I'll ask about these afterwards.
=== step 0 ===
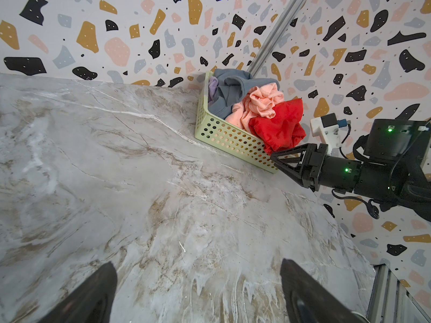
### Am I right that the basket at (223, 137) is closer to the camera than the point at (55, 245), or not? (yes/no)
No

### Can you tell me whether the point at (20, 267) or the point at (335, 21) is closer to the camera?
The point at (20, 267)

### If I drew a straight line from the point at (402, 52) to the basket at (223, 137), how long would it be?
18.6 inches

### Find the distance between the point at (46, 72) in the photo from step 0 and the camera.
13.9 inches

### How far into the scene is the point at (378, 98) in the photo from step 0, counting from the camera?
20.9 inches

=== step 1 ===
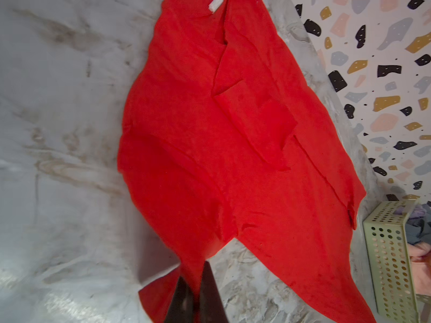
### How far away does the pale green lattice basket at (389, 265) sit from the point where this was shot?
20.0 inches

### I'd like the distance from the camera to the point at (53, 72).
6.3 inches

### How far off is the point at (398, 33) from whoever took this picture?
16.6 inches

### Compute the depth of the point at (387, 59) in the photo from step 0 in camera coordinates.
20.1 inches

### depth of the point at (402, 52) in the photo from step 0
19.4 inches

